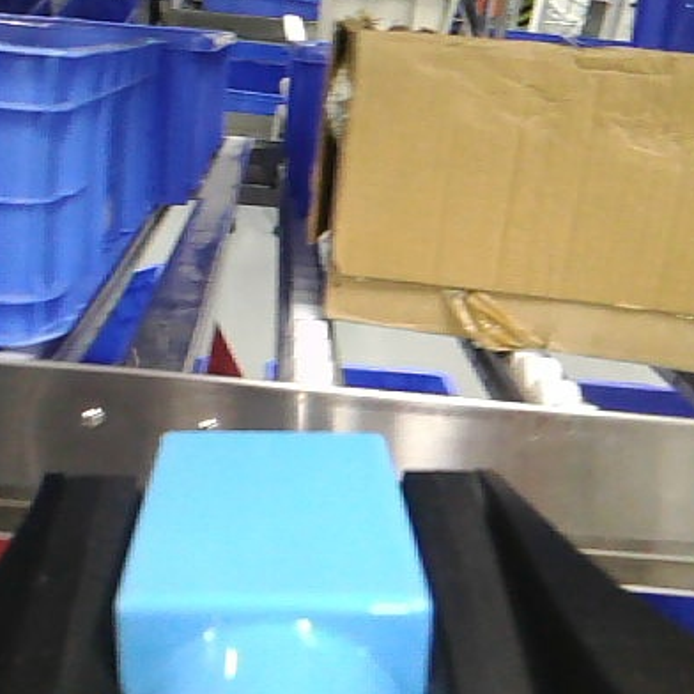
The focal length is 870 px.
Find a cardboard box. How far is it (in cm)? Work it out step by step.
Position in the image: (616, 202)
Endpoints: (564, 351), (583, 49)
Apparent size = √((583 - 564)² + (351 - 49)²) = 303 px
Real size ≈ 18.2 cm
Distance from the camera = focal length × real size / apparent size = 870 × 18.2 / 303 = 52.3 cm
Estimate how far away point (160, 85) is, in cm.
71.9
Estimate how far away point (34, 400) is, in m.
0.410
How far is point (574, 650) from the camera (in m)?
0.077
